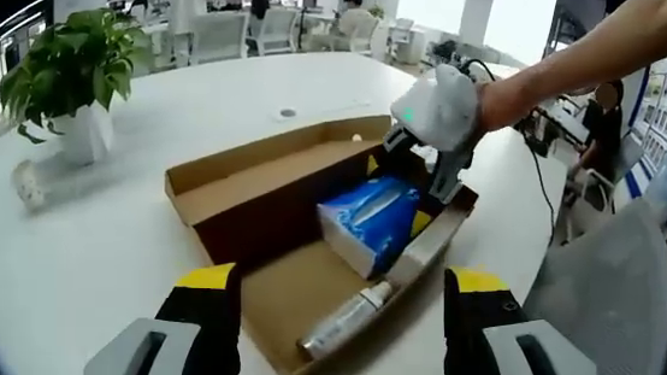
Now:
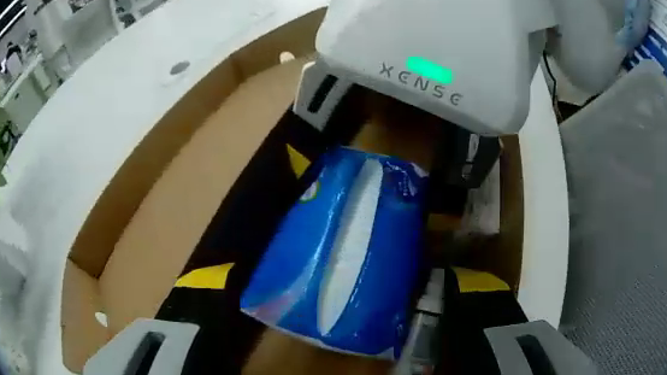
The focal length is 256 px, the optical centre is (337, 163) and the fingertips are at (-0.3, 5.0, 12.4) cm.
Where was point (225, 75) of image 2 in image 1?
[315, 134]
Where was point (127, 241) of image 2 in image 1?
[206, 189]
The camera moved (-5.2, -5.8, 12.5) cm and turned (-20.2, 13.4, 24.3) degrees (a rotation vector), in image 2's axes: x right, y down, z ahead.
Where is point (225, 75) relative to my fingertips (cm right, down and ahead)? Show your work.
In image 1: (315, 134)
Lens distortion: too large to triangulate
Depth ≈ 27.1 cm
Right of the camera ≈ -13.2 cm
Down from the camera ≈ -10.4 cm
From the fingertips = (right, down, depth) − fingertips = (-13.2, -10.4, 27.1) − (-0.3, 5.0, 12.4) = (-12.9, -15.4, 14.7) cm
If I closed now, would that point be between the fingertips? no
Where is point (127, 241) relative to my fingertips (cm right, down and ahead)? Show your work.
In image 1: (206, 189)
Lens distortion: too large to triangulate
Depth ≈ 16.2 cm
Right of the camera ≈ -18.7 cm
Down from the camera ≈ 7.0 cm
From the fingertips = (right, down, depth) − fingertips = (-18.7, 7.0, 16.2) − (-0.3, 5.0, 12.4) = (-18.4, 2.0, 3.8) cm
If I closed now, would that point be between the fingertips? no
